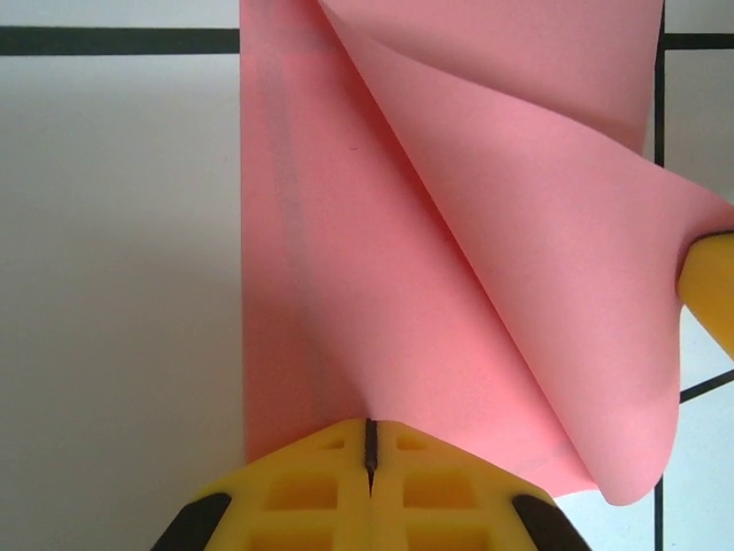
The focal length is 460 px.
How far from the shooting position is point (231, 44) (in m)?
0.076

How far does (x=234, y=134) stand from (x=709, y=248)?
3.59 inches

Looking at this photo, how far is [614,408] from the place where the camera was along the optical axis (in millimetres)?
102

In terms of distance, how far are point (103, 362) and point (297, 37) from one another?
0.065 metres

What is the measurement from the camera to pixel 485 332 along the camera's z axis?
0.104 m

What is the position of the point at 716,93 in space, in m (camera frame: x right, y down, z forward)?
(0.097, -0.051, 0.124)

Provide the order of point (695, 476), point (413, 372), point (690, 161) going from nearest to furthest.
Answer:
point (413, 372) → point (690, 161) → point (695, 476)

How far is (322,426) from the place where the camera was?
9.1 centimetres

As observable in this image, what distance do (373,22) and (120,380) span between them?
0.078 meters

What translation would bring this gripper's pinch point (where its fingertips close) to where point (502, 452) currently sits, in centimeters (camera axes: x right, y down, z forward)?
(3.2, 0.9, 1.7)

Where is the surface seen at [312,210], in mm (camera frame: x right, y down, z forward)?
(-10, -13, 85)

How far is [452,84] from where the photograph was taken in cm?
7.7

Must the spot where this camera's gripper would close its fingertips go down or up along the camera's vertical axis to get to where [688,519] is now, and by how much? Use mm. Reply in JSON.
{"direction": "down", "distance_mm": 44}

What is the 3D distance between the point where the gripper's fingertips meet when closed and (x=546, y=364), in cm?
4.2

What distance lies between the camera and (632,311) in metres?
0.093

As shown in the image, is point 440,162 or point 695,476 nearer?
point 440,162

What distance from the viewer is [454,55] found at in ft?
0.295

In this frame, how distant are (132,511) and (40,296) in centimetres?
4.1

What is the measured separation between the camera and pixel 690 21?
116mm

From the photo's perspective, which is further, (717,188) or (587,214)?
(717,188)

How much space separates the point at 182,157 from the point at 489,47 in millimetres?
65

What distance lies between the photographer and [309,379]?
8.9 cm

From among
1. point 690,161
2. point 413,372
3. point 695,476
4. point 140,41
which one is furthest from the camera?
point 695,476

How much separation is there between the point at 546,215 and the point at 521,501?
4.9cm

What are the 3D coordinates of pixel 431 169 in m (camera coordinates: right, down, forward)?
(0.012, -0.019, 0.081)

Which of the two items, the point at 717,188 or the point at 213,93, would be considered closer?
the point at 213,93

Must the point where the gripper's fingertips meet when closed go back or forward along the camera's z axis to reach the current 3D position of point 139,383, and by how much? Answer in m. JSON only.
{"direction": "back", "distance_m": 0.017}
